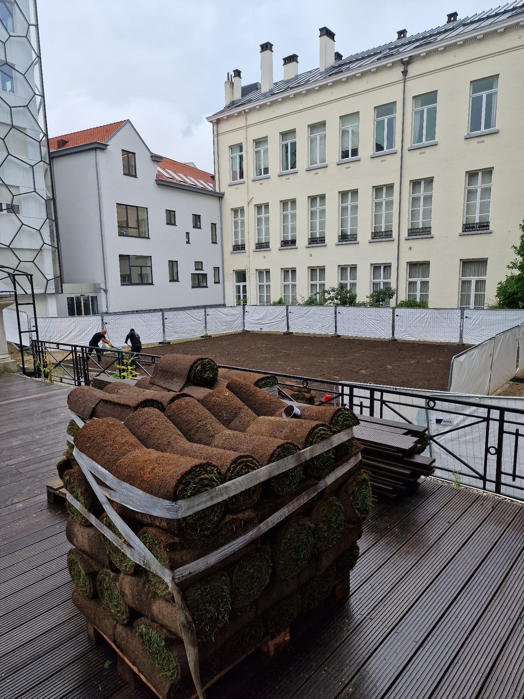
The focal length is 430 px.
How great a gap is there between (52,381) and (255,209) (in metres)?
24.2

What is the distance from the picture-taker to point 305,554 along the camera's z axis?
2408mm

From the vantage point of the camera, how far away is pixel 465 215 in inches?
896

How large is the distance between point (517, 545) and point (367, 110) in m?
27.0

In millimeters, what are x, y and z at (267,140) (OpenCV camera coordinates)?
(380, -14663, 29875)

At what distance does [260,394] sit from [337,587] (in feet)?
4.48

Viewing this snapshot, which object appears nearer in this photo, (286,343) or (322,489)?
(322,489)

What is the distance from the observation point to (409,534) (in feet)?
11.8

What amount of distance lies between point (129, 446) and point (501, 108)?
25581 mm

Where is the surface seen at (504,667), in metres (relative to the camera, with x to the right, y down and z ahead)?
(1.31, 1.73, 2.31)

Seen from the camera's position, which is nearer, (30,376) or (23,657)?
(23,657)

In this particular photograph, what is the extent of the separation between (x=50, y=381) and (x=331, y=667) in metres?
9.47

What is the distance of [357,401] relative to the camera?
30.9ft

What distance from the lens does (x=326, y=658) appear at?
2.37 metres

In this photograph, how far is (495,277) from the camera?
21859 mm

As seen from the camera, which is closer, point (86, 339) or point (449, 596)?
point (449, 596)

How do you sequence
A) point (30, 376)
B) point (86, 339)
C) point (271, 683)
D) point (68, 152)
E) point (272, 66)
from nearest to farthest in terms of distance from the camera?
point (271, 683)
point (30, 376)
point (86, 339)
point (68, 152)
point (272, 66)

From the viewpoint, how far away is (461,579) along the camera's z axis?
3023 mm

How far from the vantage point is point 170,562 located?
5.91 ft

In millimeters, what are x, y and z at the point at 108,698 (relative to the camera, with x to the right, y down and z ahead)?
(-777, 1770, 2162)

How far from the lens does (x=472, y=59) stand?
21.2 m

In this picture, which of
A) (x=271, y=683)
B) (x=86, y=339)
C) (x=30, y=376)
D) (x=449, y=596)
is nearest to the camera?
(x=271, y=683)

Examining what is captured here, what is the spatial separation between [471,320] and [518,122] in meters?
10.5
